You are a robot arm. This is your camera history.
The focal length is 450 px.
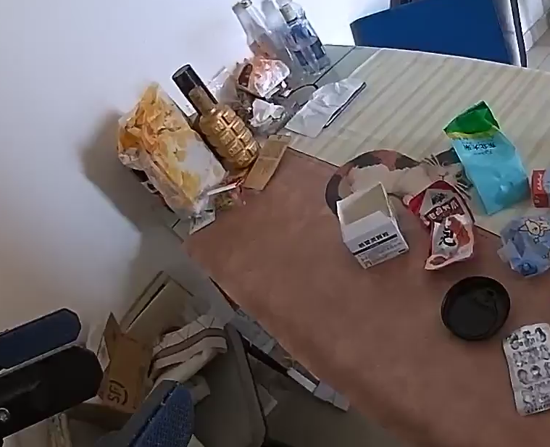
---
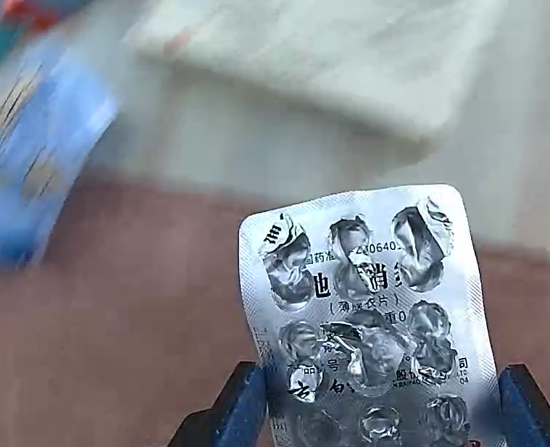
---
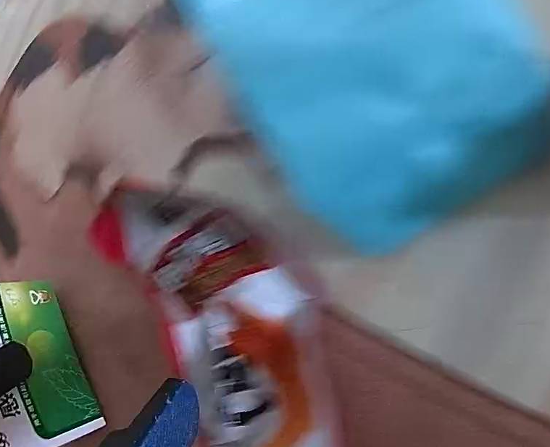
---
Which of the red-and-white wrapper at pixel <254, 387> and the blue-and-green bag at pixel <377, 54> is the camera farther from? The red-and-white wrapper.
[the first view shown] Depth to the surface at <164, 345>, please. 1.087 metres.
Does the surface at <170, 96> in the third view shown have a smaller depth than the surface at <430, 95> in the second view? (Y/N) N.
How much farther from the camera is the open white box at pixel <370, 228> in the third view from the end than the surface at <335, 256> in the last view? 0.447 metres.
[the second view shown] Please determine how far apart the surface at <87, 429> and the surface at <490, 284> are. 0.229 metres.
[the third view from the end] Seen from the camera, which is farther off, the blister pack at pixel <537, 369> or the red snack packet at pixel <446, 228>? The red snack packet.
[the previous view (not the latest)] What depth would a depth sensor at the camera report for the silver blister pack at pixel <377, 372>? 0.101 metres.
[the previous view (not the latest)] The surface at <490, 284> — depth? 0.150 metres.
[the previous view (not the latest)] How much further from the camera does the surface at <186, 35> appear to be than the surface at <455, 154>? 0.062 metres.
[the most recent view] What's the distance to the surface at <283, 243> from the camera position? 0.175 metres.
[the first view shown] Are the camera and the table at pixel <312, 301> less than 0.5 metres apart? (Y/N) N.
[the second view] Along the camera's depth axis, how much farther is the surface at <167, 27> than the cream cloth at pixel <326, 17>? 0.046 metres.
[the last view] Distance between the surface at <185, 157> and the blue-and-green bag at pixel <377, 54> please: 0.112 metres.
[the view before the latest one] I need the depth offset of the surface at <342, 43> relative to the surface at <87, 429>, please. -0.057 metres.
